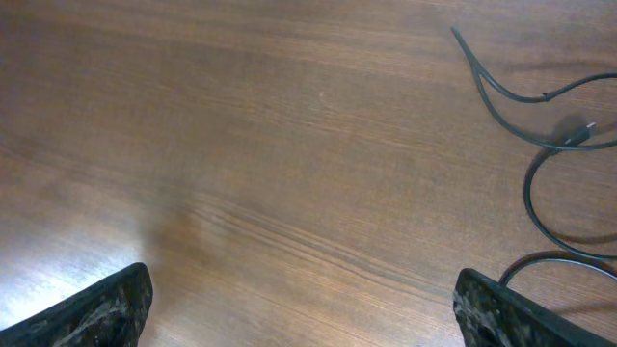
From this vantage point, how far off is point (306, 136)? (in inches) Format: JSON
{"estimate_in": 17.6}
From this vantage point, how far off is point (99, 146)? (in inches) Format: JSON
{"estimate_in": 21.0}
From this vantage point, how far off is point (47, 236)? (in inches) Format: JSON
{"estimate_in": 21.0}
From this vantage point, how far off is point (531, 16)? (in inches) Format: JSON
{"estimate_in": 15.7}
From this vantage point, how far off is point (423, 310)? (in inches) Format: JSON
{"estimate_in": 14.9}
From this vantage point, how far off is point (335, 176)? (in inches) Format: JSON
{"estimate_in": 16.9}
